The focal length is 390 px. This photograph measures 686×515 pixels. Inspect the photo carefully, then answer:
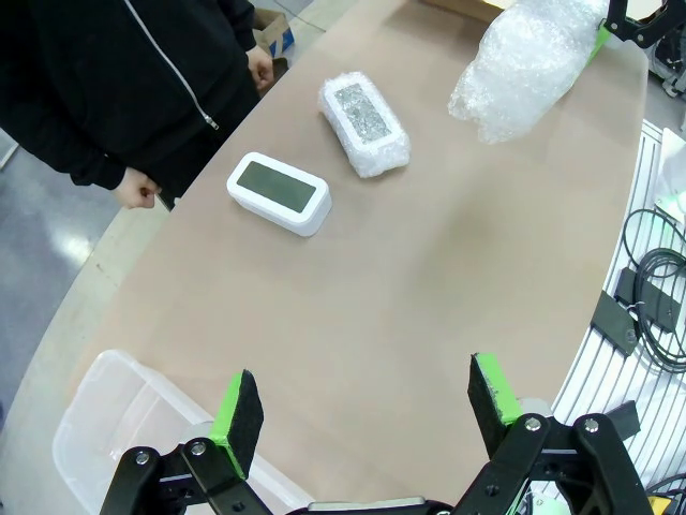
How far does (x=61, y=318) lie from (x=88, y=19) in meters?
1.624

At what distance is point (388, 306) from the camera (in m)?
0.473

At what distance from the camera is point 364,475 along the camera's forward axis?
41.2 centimetres

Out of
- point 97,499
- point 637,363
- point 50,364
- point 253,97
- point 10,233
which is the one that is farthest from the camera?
point 10,233

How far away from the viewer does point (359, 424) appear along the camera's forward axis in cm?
43.3

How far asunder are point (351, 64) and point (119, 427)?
68.1 cm

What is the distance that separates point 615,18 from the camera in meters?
0.162

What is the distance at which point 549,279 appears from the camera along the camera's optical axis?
45.4cm

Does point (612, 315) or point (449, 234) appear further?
point (612, 315)

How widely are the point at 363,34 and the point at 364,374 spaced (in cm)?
58.2

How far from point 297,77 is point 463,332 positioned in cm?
48.8

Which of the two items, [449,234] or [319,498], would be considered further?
[449,234]

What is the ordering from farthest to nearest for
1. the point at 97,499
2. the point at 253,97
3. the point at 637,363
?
the point at 253,97 → the point at 637,363 → the point at 97,499

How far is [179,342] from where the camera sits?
492 mm

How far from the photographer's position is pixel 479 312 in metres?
0.455

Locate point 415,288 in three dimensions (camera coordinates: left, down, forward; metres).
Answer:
(-0.091, 0.032, 0.476)

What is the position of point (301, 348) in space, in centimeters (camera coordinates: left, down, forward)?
(5.0, 10.6, 47.1)

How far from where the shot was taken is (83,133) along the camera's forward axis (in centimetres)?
54.5

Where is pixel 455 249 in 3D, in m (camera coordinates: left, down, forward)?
(-0.145, -0.017, 0.484)

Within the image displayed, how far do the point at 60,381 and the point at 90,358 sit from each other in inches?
53.66

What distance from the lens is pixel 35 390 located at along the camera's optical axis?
4.670ft

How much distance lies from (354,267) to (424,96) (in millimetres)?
302

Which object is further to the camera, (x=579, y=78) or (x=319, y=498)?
(x=579, y=78)
